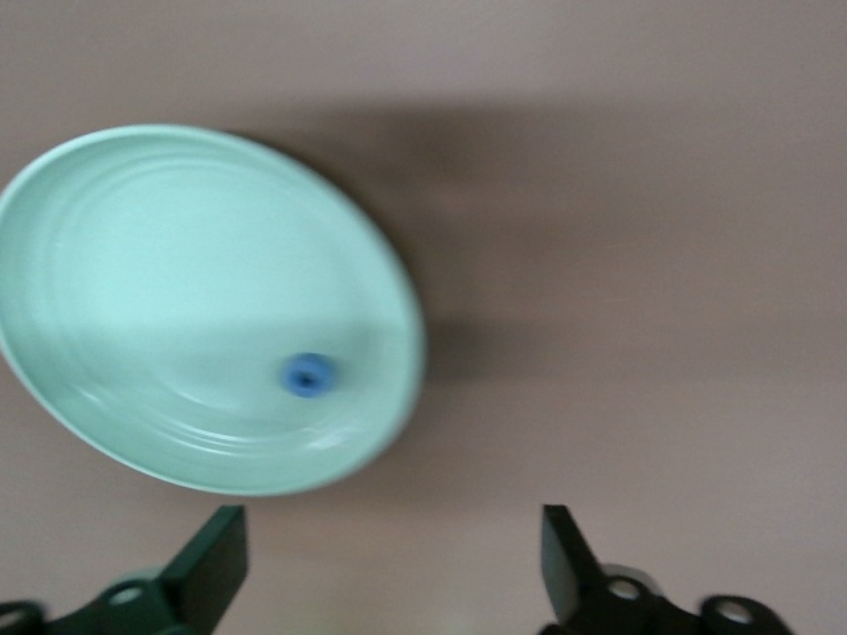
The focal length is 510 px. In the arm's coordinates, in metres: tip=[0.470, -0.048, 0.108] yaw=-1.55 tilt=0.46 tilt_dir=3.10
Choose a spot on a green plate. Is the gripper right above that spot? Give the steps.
Green plate: pixel (159, 265)
Spot straight below the gripper: (410, 353)
Gap right in the picture ≈ -0.120 m
Gap up in the picture ≈ 0.038 m
Picture right, in the arm's axes = (cos(yaw), sin(yaw)) = (cos(-1.55), sin(-1.55)) = (0.021, -1.000)
Picture up, in the arm's axes = (-sin(yaw), cos(yaw)) = (1.000, 0.021)
Move = gap right * picture right + gap up * picture up = -0.120 * (0.021, -1.000) + 0.038 * (1.000, 0.021) = (0.035, 0.121) m
New position = tip + move = (0.470, -0.048) + (0.035, 0.121) = (0.505, 0.073) m
Length of the move = sqrt(0.035^2 + 0.121^2) = 0.126 m
Lined up (within 0.02 m)? 0.126 >= 0.02, so no
